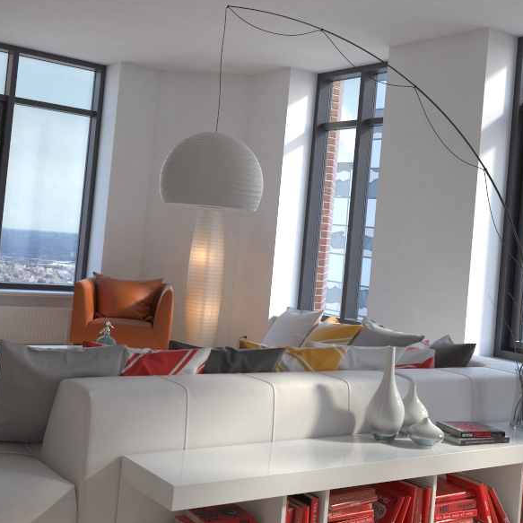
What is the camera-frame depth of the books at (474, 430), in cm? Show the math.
Opposite edges: (441, 430), (503, 430)
Real size across the line of sight: about 27.7 cm
Size in pixels = 503 - 441 = 62 px
Focal length: about 800 px
Distance = focal length * real size / size in pixels = 800 * 27.7 / 62 = 357.4 cm
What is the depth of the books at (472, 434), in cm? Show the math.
Opposite edges: (443, 437), (509, 437)
Real size across the line of sight: about 29.6 cm
Size in pixels = 509 - 443 = 66 px
Distance = focal length * real size / size in pixels = 800 * 29.6 / 66 = 358.8 cm
